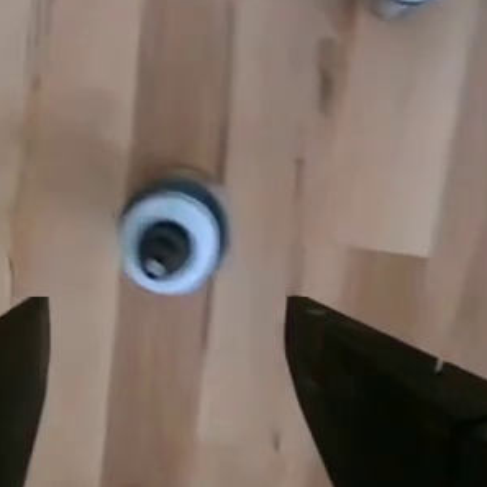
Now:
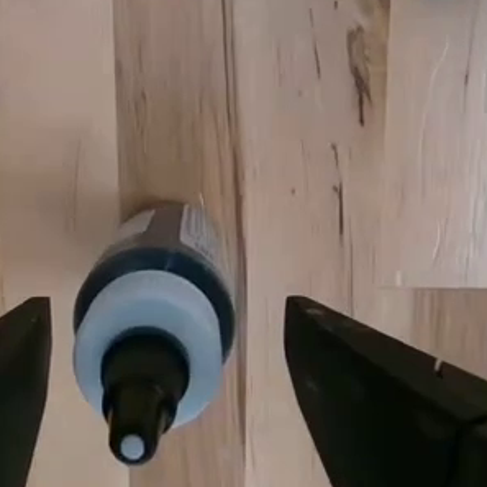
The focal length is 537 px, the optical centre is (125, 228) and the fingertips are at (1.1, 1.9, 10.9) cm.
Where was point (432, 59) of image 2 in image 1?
[382, 70]
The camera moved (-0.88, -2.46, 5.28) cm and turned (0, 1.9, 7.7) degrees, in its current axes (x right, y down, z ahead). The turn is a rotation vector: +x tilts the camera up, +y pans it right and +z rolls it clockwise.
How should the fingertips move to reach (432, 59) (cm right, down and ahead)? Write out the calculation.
Same point in image 1: (382, 70)
Lens distortion: small
With the camera's turn undone = (382, 70) rotated by (0, -1.9, -7.7) degrees = (338, 41)
Shift in x = 338 − 432 = -94 px
Pixels from centre = 338 − 125 = 213 px
Depth = (focal length × move right − pixels from centre × move ahead) / shift = (537 × (-0.88) − 213 × 5.28) / (-94) = (-472.56 − 1124.64) / (-94) = -1597.2 / (-94) = 17.0 cm
Right of the camera ≈ 9.9 cm
Down from the camera ≈ -5.4 cm
From the fingertips = (right, down, depth) − fingertips = (9.9, -5.4, 17.0) − (1.1, 1.9, 10.9) = (8.8, -7.3, 6.1) cm
Between the fingers? no
